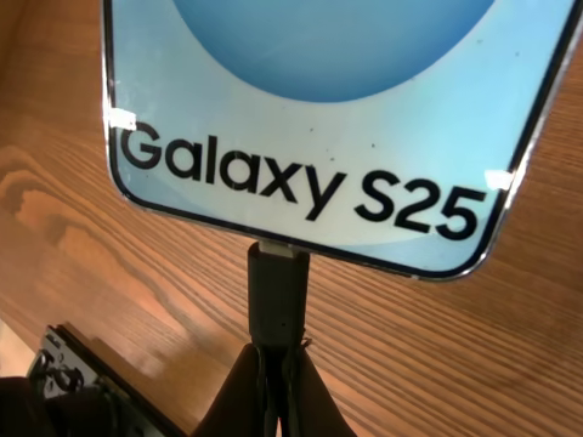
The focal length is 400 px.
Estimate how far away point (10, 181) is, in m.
0.622
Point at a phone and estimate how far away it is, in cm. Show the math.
Location: (323, 123)
Opposite edges: (107, 139), (536, 139)
Size in pixels = 536 − 107 = 429 px
Real size ≈ 7.2 cm
Depth = focal length × real size ÷ size in pixels = 400 × 7.2 ÷ 429 = 6.7 cm
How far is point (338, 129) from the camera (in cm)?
6.2
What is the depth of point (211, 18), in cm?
6.4
